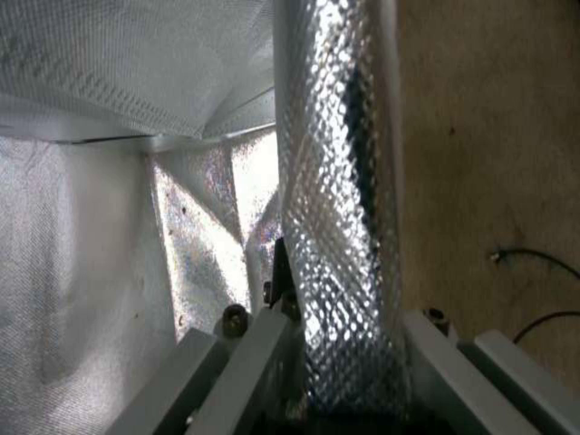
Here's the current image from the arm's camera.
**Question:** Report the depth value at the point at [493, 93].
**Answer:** 73.5 cm

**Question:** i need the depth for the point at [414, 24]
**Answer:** 79.0 cm

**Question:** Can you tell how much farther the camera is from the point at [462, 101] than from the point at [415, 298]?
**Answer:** 11.6 cm

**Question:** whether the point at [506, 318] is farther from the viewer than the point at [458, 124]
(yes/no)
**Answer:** no

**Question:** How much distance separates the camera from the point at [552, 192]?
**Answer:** 66.9 cm

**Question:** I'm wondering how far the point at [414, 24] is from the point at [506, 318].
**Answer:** 59.2 cm

